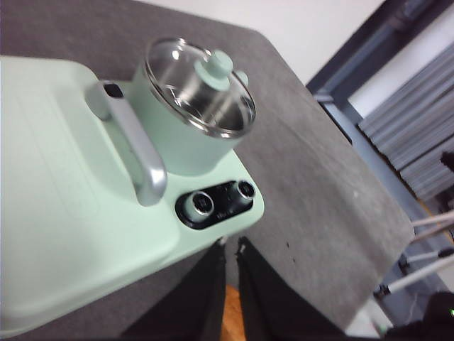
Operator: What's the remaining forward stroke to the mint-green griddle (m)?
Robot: 0.122 m.
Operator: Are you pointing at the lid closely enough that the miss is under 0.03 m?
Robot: No.
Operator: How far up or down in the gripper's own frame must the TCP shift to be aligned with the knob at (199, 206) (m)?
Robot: Down by 0.098 m.
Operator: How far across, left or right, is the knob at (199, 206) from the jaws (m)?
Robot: Left by 0.039 m.
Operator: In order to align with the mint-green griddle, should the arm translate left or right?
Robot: Left.
